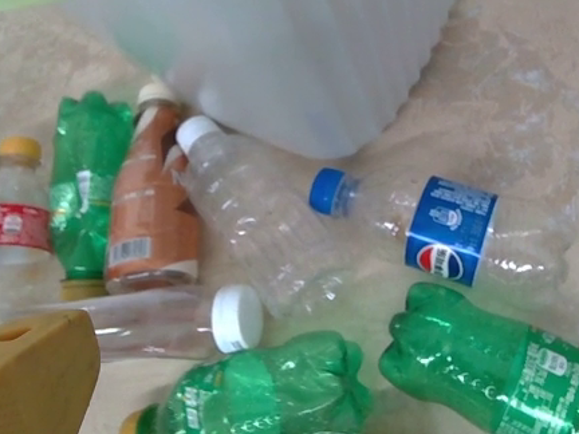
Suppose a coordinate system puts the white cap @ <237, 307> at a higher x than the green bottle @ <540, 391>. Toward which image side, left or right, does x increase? Left.
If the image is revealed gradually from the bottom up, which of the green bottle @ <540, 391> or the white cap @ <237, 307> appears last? The white cap.
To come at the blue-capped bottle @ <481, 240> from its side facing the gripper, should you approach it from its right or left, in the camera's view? Left.
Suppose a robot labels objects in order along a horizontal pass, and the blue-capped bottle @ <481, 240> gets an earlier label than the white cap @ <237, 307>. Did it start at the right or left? Right.
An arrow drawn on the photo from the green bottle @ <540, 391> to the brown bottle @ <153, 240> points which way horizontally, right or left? Left.
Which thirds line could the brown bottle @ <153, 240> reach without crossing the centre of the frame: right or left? Left.
